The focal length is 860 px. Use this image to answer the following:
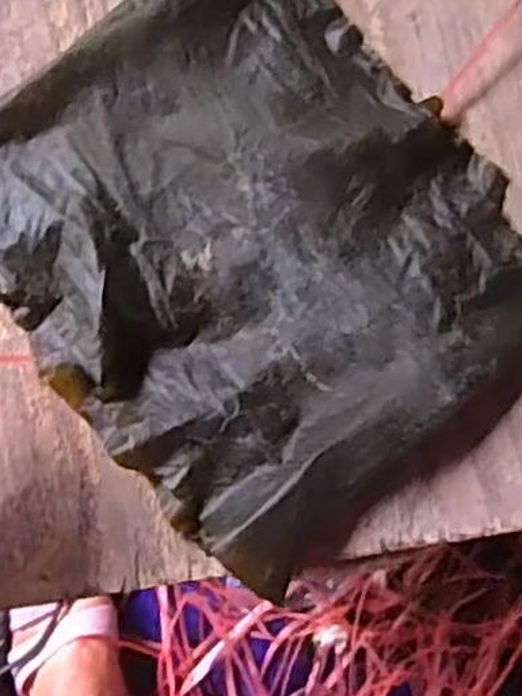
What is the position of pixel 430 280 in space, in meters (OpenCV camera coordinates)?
(0.068, -0.027, 0.344)

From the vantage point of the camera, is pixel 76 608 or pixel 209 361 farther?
pixel 76 608

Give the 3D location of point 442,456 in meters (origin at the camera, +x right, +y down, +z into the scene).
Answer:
(0.073, 0.043, 0.346)

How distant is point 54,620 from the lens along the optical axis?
26.96 inches

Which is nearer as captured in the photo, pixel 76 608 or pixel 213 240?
pixel 213 240

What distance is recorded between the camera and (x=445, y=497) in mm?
343

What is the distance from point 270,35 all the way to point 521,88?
0.369 ft

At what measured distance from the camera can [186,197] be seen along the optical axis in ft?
1.150

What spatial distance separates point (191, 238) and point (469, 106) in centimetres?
13.5

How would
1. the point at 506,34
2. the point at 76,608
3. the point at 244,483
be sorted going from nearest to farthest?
the point at 244,483 < the point at 506,34 < the point at 76,608

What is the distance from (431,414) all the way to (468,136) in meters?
0.125

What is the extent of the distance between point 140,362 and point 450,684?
0.477 metres

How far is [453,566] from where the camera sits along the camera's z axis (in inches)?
27.88

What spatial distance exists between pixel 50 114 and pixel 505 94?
0.637 ft

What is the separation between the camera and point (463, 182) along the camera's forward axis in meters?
0.360

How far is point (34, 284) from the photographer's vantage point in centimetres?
34.5

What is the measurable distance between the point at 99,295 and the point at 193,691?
46.7 cm

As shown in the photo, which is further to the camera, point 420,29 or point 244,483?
point 420,29

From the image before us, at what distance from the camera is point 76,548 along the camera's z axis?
1.123 feet

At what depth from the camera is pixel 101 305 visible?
334mm

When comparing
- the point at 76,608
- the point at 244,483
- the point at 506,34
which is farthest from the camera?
the point at 76,608

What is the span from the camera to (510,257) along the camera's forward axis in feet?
1.137

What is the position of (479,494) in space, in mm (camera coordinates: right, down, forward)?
(86, 57, 340)
